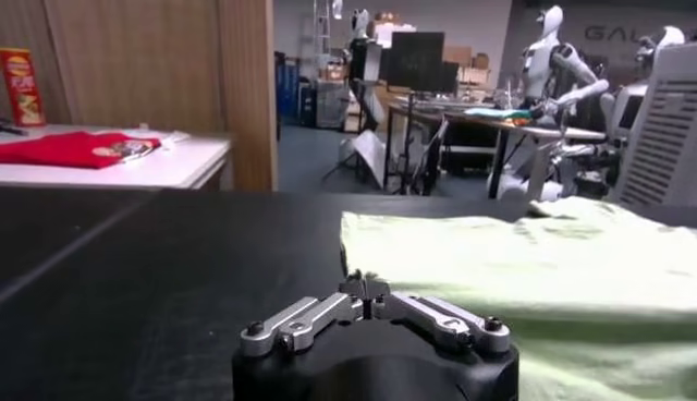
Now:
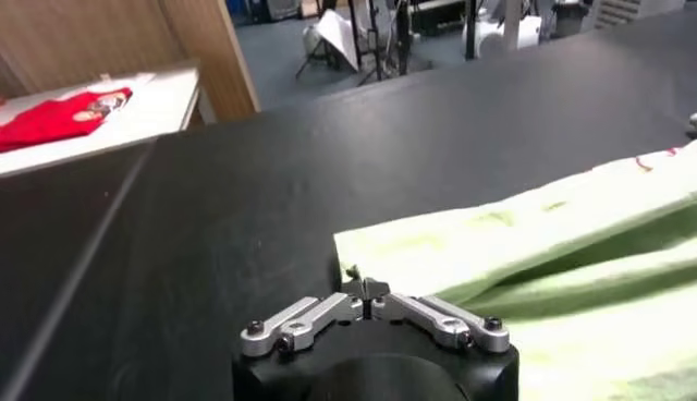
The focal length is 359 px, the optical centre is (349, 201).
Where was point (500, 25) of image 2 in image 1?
[524, 181]
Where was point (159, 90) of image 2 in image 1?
[187, 150]
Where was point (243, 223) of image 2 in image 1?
[207, 303]
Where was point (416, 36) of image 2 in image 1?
[443, 172]
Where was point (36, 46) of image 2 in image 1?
[99, 88]
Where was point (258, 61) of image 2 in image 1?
[292, 157]
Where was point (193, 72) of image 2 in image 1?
[226, 143]
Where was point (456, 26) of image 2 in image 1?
[482, 173]
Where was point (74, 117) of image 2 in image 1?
[94, 150]
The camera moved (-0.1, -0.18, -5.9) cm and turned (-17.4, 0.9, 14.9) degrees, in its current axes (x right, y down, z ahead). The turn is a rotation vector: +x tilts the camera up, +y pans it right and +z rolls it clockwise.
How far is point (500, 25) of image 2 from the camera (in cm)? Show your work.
In image 1: (524, 181)
Lens distortion: small
Corrected for the turn = (524, 181) rotated by (17.4, -0.9, -14.9) degrees = (505, 19)
Shift in y = 19 - 25 = -6 px, too small to triangulate
Estimated depth ≈ 261.1 cm
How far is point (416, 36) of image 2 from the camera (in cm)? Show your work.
In image 1: (443, 172)
Lens distortion: small
Corrected for the turn = (443, 172) rotated by (17.4, -0.9, -14.9) degrees = (418, 32)
Shift in y = 32 - 36 = -4 px, too small to triangulate
Estimated depth ≈ 371.1 cm
